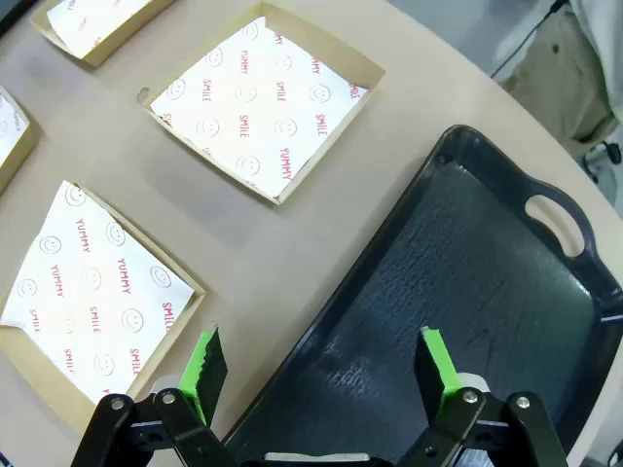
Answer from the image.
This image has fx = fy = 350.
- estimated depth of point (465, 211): 10.8 inches
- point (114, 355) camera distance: 8.7 inches
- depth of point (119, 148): 9.7 inches
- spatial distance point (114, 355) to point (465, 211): 11.8 inches
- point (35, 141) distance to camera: 9.3 inches
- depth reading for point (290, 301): 9.7 inches
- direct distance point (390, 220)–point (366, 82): 4.9 inches
